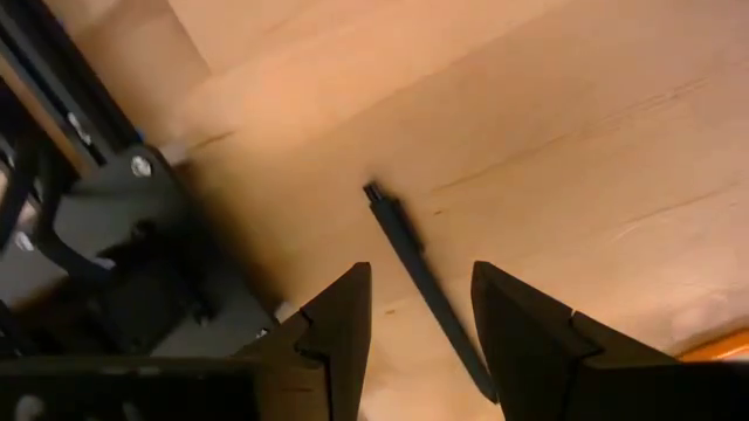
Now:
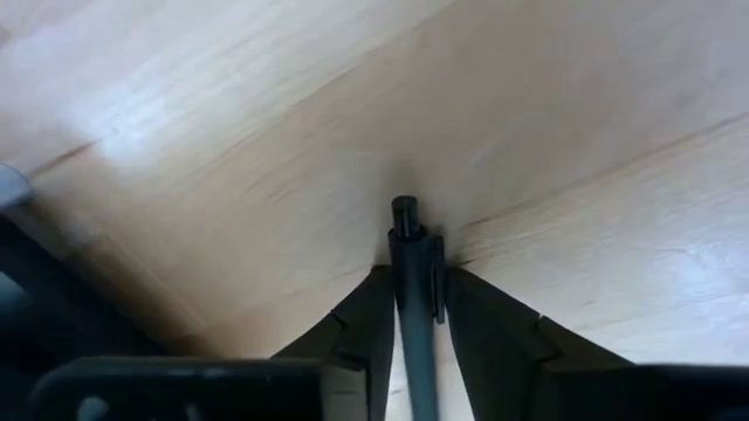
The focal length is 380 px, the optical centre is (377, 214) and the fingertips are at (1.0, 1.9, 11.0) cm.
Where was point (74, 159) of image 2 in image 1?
[217, 141]
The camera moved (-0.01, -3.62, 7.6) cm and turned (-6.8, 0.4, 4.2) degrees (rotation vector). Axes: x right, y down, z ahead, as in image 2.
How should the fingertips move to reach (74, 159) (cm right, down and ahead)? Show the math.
In image 1: (217, 141)
Lens distortion: small
Corrected for the turn = (217, 141) rotated by (6.8, -0.4, -4.2) degrees = (202, 105)
Parallax in x = 202 - 74 = 128 px
Pixels from centre = 202 - 377 = -175 px
Depth = (focal length * move right - pixels from centre * move ahead) / parallax = (380 * (-0.01) - (-175) * 7.6) / 128 = (-3.8 - (-1330)) / 128 = 1326.2 / 128 = 10.4 cm
Right of the camera = (x - centre x) * depth / focal length = (74 - 377) * 10.4 / 380 = -8.3 cm
Down from the camera = (y - centre y) * depth / focal length = (159 - 214) * 10.4 / 380 = -1.5 cm
From the fingertips = (right, down, depth) - fingertips = (-8.3, -1.5, 10.4) - (1.0, 1.9, 11.0) = (-9.3, -3.4, -0.6) cm
Between the fingers? no
